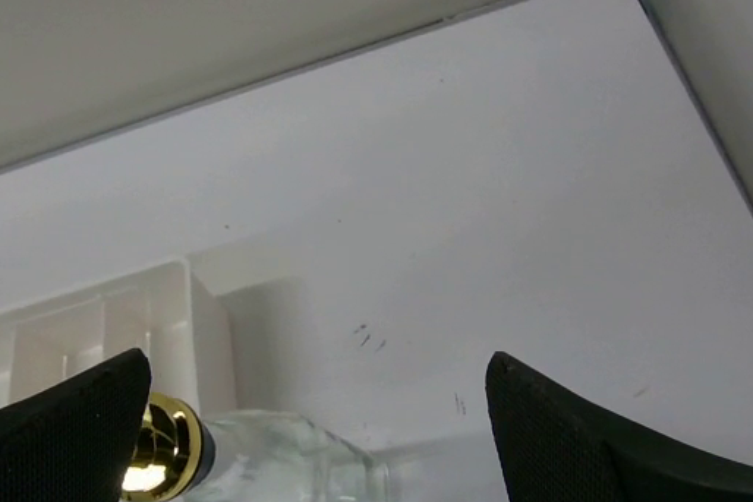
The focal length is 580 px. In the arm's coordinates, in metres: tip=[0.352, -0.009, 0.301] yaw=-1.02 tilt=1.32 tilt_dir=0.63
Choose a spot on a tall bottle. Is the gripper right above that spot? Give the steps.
Tall bottle: pixel (258, 474)
Going straight down, the gripper lands at: (453, 484)
Gap right in the image ≈ -0.054 m
Gap up in the image ≈ -0.016 m
Image right, in the arm's axes = (cos(yaw), sin(yaw)) = (cos(-1.02), sin(-1.02)) = (0.523, -0.852)
Image up, in the arm's axes = (-sin(yaw), cos(yaw)) = (0.852, 0.523)
Move = gap right * image right + gap up * image up = -0.054 * (0.523, -0.852) + (-0.016) * (0.852, 0.523) = (-0.042, 0.038) m
Goal = tip + move = (0.352, -0.009) + (-0.042, 0.038) = (0.310, 0.029) m
Distance to move = sqrt((-0.042)^2 + 0.038^2) = 0.057 m
Lined up (within 0.02 m)? 0.057 >= 0.02, so no
